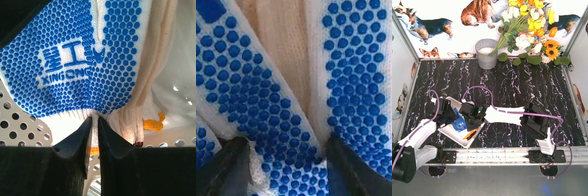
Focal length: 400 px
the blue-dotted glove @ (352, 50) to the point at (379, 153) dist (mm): 40
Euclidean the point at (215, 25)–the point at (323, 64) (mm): 37
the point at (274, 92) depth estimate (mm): 129
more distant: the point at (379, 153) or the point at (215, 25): point at (379, 153)
